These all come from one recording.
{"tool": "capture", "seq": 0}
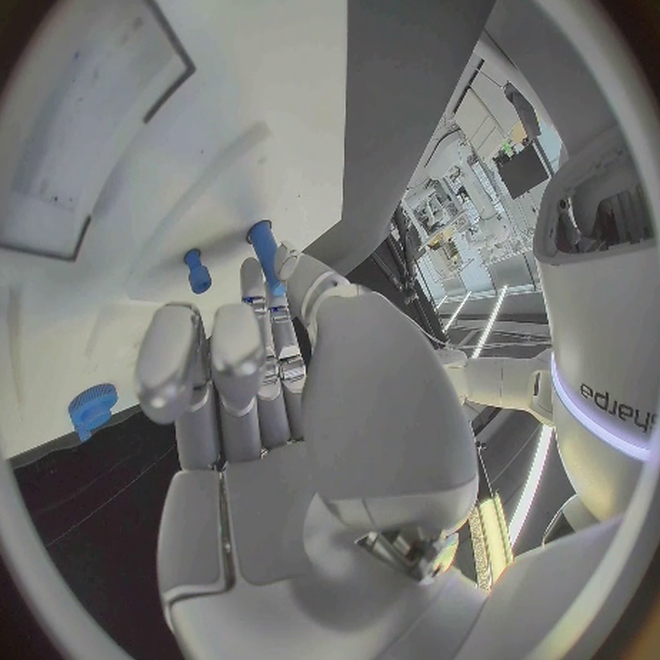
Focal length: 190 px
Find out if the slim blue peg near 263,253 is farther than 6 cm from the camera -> Yes
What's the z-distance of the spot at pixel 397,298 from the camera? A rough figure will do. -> 68 cm
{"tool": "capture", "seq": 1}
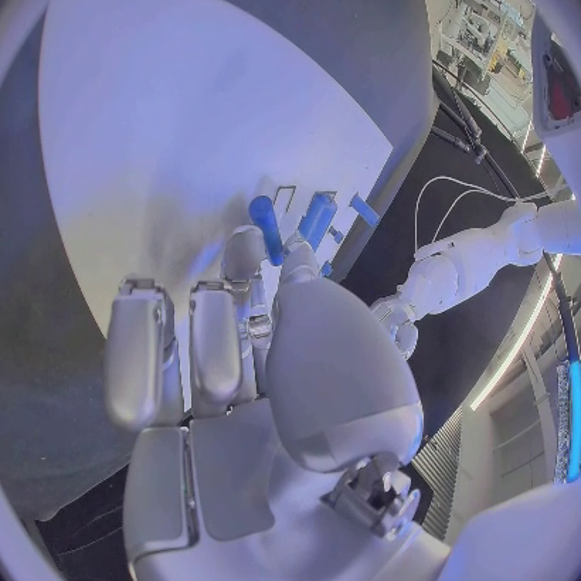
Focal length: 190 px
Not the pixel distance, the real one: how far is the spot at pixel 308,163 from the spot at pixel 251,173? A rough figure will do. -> 6 cm
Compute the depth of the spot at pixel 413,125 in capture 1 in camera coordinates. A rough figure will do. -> 29 cm
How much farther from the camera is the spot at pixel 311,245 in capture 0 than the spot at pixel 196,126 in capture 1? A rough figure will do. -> 18 cm
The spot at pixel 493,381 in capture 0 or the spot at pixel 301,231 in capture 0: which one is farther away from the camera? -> The spot at pixel 493,381 in capture 0
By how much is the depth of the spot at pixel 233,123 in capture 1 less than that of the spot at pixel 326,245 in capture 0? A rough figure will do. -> 21 cm
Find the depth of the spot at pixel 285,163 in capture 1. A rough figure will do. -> 12 cm
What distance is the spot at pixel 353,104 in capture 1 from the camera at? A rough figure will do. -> 13 cm
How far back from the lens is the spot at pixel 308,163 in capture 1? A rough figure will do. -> 14 cm
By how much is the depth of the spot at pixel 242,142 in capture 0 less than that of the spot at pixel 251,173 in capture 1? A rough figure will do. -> 4 cm
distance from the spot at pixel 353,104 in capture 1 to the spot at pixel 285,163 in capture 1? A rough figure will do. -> 8 cm
